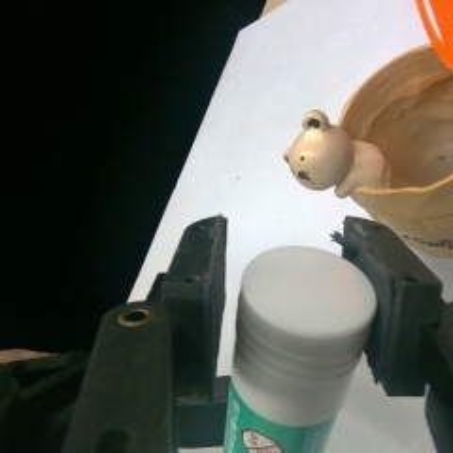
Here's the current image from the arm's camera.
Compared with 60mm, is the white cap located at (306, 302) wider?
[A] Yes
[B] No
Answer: B
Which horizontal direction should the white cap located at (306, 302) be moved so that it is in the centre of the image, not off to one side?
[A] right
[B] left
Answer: B
